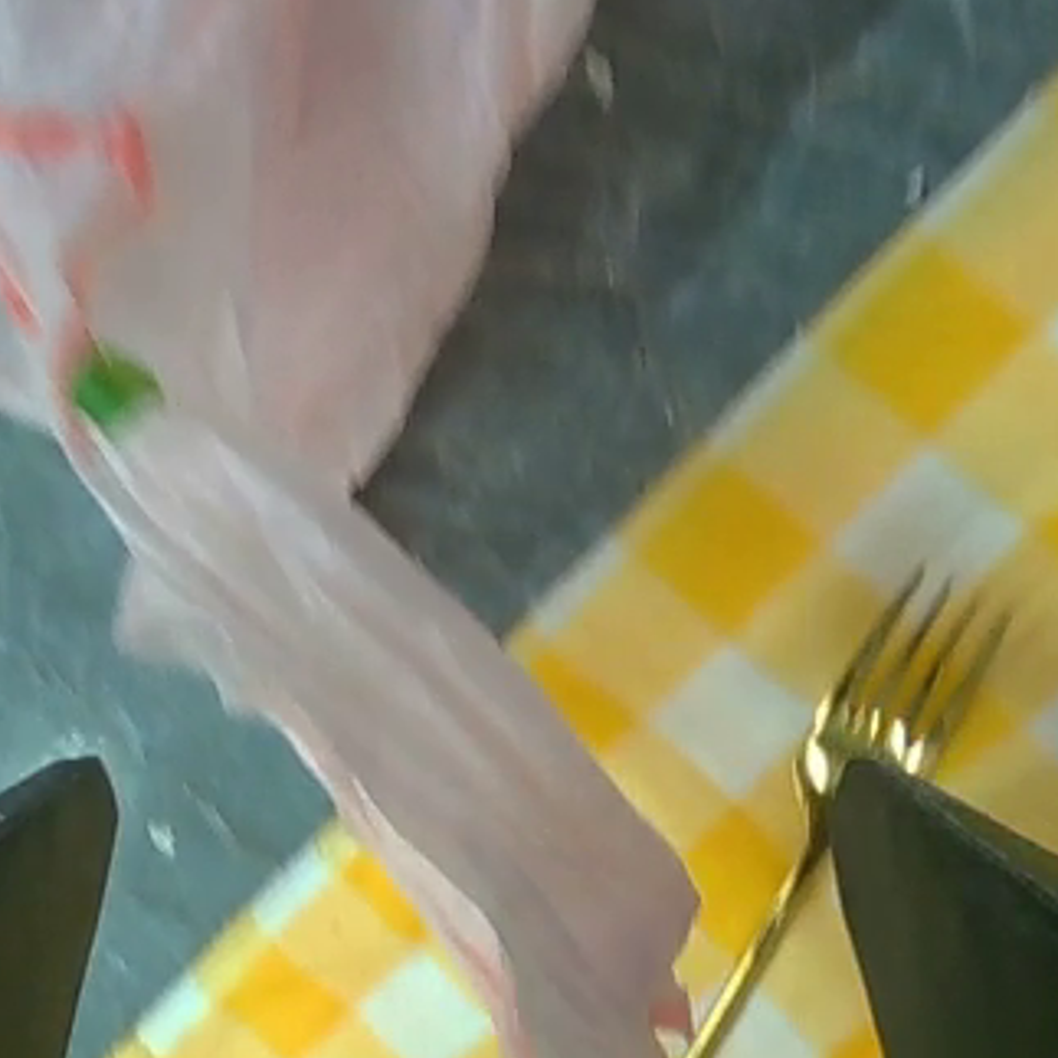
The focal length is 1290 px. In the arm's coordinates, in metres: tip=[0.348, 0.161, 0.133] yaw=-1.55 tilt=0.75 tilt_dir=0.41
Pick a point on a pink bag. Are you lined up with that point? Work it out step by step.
Pink bag: pixel (139, 116)
Spot straight below the gripper: (493, 775)
Gap right in the picture ≈ -0.061 m
Gap up in the picture ≈ 0.085 m
Picture right, in the arm's axes = (cos(yaw), sin(yaw)) = (cos(-1.55), sin(-1.55)) = (0.021, -1.000)
Picture up, in the arm's axes = (-sin(yaw), cos(yaw)) = (1.000, 0.021)
Move = gap right × picture right + gap up × picture up = -0.061 × (0.021, -1.000) + 0.085 × (1.000, 0.021) = (0.084, 0.063) m
Target = tip + move = (0.348, 0.161) + (0.084, 0.063) = (0.432, 0.224) m
Length of the move = √(0.084² + 0.063²) = 0.105 m
Lined up (within 0.02 m)? 0.105 ≥ 0.02, so no
